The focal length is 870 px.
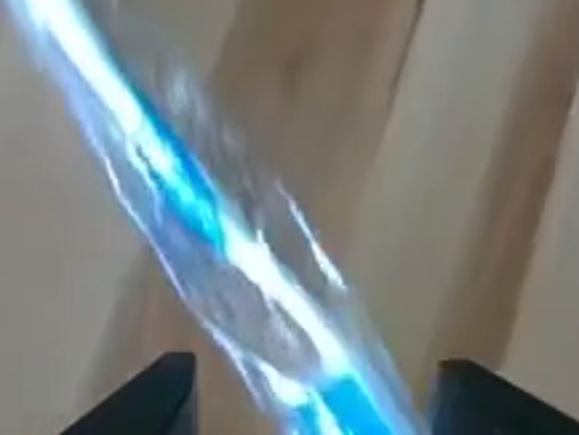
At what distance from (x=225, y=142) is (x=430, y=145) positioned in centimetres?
5.0

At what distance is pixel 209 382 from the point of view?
0.186 meters

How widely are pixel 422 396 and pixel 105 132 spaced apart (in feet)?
0.306

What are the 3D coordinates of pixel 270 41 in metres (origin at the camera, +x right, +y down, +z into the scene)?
(-0.005, -0.042, 0.211)

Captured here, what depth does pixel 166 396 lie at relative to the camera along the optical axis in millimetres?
91

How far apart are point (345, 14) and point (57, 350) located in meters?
0.107

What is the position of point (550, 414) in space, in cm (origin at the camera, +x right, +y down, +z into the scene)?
(2.6, 2.0, 8.8)

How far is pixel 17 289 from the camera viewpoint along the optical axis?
0.182 m

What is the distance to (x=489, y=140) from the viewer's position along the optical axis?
0.713 ft

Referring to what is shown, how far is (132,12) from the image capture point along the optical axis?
0.672 feet

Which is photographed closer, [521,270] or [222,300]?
[222,300]

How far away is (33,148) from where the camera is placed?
0.191 meters

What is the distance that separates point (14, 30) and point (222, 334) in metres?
0.084

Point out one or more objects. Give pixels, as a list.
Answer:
- clear-wrapped toothbrush (180, 212)

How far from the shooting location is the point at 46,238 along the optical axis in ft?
0.612

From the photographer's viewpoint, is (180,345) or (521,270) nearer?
(180,345)

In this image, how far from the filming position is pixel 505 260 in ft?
0.688
